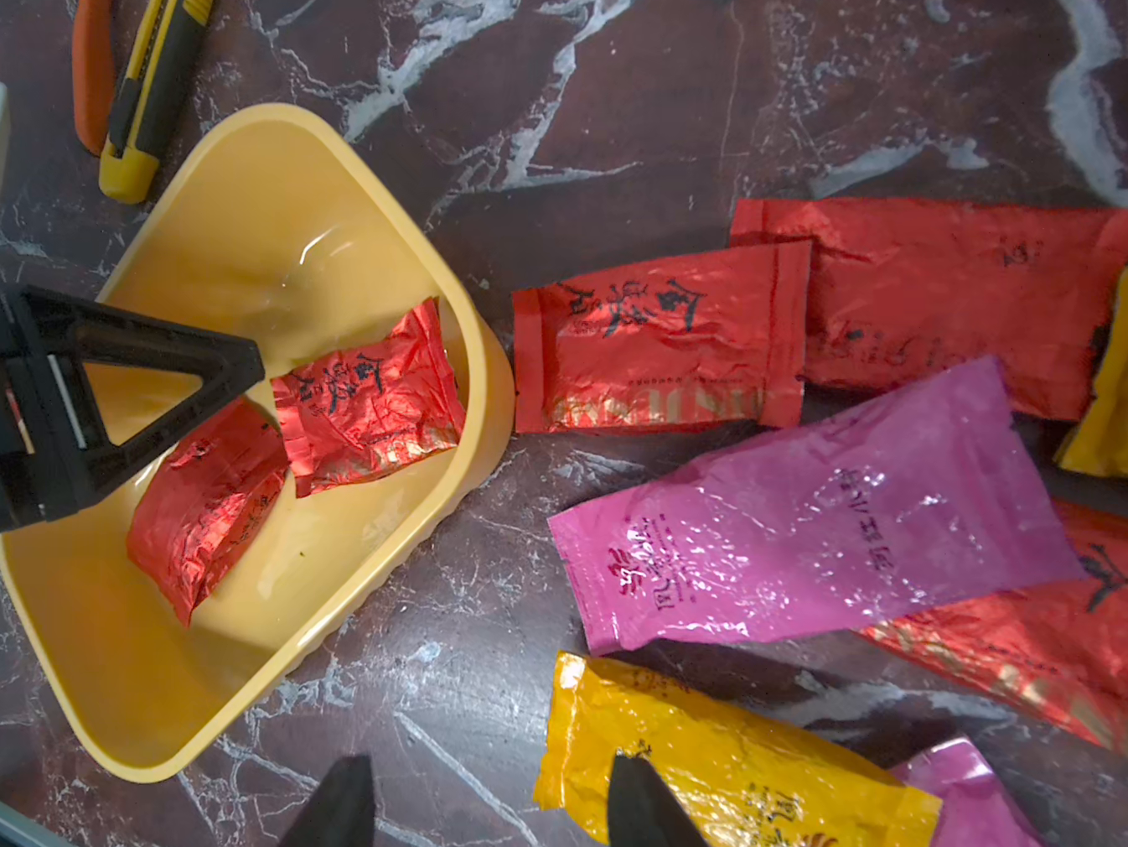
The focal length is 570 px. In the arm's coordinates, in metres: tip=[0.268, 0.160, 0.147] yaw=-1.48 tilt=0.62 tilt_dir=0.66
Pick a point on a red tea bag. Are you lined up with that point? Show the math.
Red tea bag: at (654, 346)
Going straight down, the gripper lands at: (607, 627)
Gap right in the picture ≈ 0.018 m
Gap up in the picture ≈ 0.093 m
Picture right, in the arm's axes = (cos(yaw), sin(yaw)) = (cos(-1.48), sin(-1.48)) = (0.091, -0.996)
Picture up, in the arm's axes = (-sin(yaw), cos(yaw)) = (0.996, 0.091)
Move = gap right · picture right + gap up · picture up = 0.018 · (0.091, -0.996) + 0.093 · (0.996, 0.091) = (0.094, -0.009) m
Target = tip + move = (0.268, 0.160) + (0.094, -0.009) = (0.362, 0.151) m
Distance to move = √(0.094² + (-0.009)²) = 0.094 m
Lined up (within 0.02 m)? 0.094 ≥ 0.02, so no
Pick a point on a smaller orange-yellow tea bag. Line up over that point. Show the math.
Smaller orange-yellow tea bag: at (816, 828)
Going straight down, the gripper lands at: (607, 627)
Gap right in the picture ≈ 0.063 m
Gap up in the picture ≈ -0.047 m
Picture right, in the arm's axes = (cos(yaw), sin(yaw)) = (cos(-1.48), sin(-1.48)) = (0.091, -0.996)
Picture up, in the arm's axes = (-sin(yaw), cos(yaw)) = (0.996, 0.091)
Move = gap right · picture right + gap up · picture up = 0.063 · (0.091, -0.996) + (-0.047) · (0.996, 0.091) = (-0.041, -0.067) m
Target = tip + move = (0.268, 0.160) + (-0.041, -0.067) = (0.227, 0.093) m
Distance to move = √((-0.041)² + (-0.067)²) = 0.079 m
Lined up to begin with (within 0.02 m)? 0.079 ≥ 0.02, so no
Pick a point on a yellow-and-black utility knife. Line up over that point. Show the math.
Yellow-and-black utility knife: at (152, 87)
Going straight down, the gripper lands at: (607, 627)
Gap right in the picture ≈ -0.233 m
Gap up in the picture ≈ 0.242 m
Picture right, in the arm's axes = (cos(yaw), sin(yaw)) = (cos(-1.48), sin(-1.48)) = (0.091, -0.996)
Picture up, in the arm's axes = (-sin(yaw), cos(yaw)) = (0.996, 0.091)
Move = gap right · picture right + gap up · picture up = -0.233 · (0.091, -0.996) + 0.242 · (0.996, 0.091) = (0.220, 0.254) m
Target = tip + move = (0.268, 0.160) + (0.220, 0.254) = (0.488, 0.414) m
Distance to move = √(0.220² + 0.254²) = 0.336 m
Lined up to begin with (within 0.02 m)? 0.336 ≥ 0.02, so no
